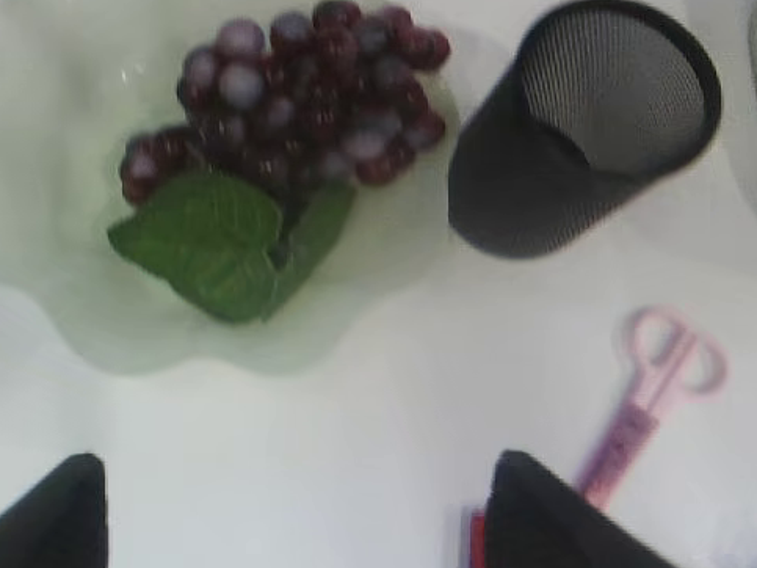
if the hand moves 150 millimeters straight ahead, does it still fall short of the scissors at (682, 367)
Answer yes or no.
Yes.
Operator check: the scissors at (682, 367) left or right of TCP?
Right, that's it.
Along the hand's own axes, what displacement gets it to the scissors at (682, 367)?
You'd move 189 millimeters right, 92 millimeters down and 240 millimeters forward.
